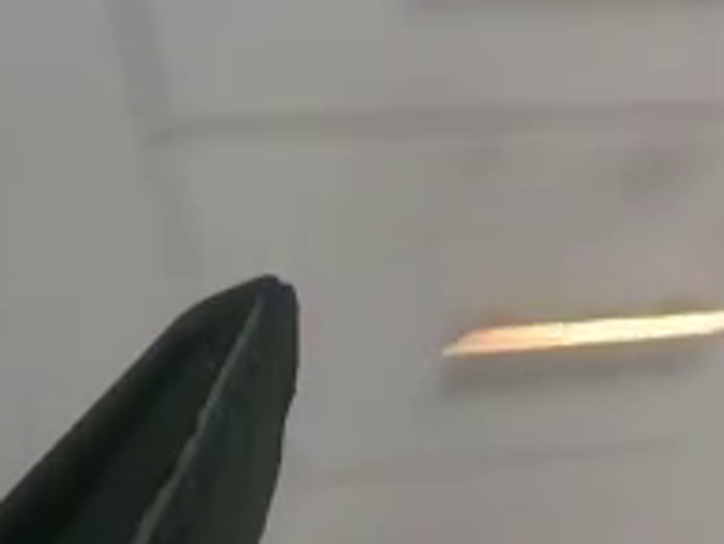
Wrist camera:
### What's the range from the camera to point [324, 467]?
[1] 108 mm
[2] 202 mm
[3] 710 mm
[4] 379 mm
[3] 710 mm

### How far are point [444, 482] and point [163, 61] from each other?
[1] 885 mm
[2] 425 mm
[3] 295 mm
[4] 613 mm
[3] 295 mm

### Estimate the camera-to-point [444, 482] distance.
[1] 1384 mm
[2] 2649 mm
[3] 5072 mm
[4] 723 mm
[4] 723 mm

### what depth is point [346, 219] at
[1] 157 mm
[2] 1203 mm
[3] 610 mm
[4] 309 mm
[3] 610 mm

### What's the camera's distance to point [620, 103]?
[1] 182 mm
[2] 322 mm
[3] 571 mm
[3] 571 mm

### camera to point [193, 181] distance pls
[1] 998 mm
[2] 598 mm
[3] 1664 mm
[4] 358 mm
[2] 598 mm

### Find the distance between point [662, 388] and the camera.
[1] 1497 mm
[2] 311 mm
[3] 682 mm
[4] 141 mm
[3] 682 mm

